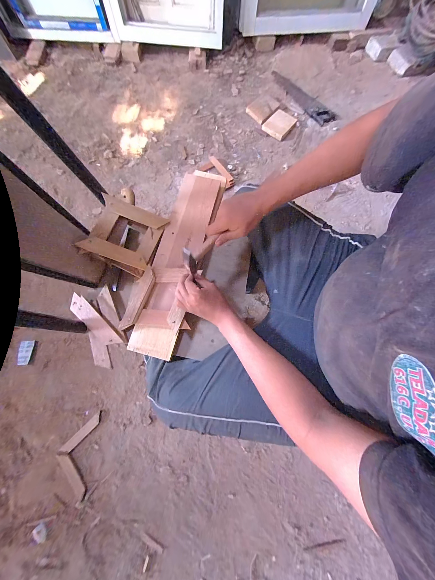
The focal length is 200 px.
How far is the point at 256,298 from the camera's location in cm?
98.8

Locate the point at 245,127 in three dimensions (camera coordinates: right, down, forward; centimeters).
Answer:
(18.9, -108.8, 131.8)

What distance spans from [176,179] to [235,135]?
0.518m

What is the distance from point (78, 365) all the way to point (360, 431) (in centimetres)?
100.9

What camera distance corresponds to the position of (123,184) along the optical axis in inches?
45.54

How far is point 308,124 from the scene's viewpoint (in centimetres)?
129.5

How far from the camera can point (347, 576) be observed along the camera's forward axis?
748 mm

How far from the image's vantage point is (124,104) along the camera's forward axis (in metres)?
1.380

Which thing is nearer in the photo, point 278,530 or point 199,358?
point 199,358

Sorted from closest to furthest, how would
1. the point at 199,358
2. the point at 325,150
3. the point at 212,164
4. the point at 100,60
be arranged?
the point at 325,150
the point at 199,358
the point at 212,164
the point at 100,60

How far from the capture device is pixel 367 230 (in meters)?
1.093

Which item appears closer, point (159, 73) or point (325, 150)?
point (325, 150)

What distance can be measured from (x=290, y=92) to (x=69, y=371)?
7.095ft

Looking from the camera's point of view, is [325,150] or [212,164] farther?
[212,164]

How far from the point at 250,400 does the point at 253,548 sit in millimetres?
830

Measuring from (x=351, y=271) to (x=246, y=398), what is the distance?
30.0cm

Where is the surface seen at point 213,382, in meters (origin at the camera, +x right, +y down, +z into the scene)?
(-0.009, 0.195, 0.414)

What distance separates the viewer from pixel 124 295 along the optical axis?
0.537m

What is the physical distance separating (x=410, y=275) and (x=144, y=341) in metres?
0.488

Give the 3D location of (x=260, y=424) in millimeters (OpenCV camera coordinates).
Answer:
(82, 255, 373)

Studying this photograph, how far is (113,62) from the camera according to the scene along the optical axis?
1471 millimetres

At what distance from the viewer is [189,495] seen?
0.773 metres

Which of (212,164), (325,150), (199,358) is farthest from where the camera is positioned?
(212,164)
